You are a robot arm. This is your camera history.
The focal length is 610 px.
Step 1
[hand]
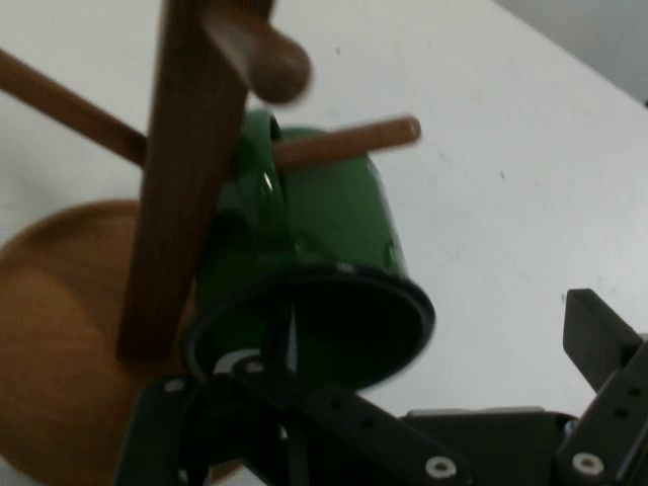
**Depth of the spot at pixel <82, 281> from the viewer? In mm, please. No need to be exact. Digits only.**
287

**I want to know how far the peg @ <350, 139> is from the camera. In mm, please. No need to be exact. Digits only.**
183

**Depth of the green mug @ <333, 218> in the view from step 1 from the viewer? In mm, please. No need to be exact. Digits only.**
195

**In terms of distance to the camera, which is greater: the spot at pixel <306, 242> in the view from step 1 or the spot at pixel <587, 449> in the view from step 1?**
spot at pixel <306, 242> in the view from step 1

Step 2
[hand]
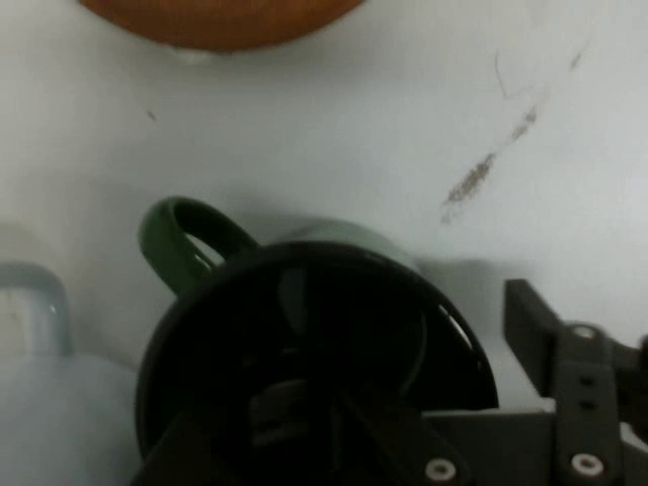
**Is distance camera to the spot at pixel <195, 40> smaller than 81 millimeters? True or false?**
false

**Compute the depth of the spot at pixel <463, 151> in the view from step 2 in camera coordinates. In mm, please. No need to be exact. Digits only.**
221

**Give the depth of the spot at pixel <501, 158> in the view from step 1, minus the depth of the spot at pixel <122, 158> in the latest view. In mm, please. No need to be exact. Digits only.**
240

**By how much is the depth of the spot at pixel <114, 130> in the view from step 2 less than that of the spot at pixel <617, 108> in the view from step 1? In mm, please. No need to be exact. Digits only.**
335

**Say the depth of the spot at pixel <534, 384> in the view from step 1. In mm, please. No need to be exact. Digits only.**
364

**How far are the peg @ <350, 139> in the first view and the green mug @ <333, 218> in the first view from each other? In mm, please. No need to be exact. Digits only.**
26

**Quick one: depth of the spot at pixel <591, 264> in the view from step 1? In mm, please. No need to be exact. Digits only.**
436

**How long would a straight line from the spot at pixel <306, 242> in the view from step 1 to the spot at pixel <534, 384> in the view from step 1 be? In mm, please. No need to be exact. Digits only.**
235

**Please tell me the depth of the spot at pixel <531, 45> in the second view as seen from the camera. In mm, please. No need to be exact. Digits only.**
214

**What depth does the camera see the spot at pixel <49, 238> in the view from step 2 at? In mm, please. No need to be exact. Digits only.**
230

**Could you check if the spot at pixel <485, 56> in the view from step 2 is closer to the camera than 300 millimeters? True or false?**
true

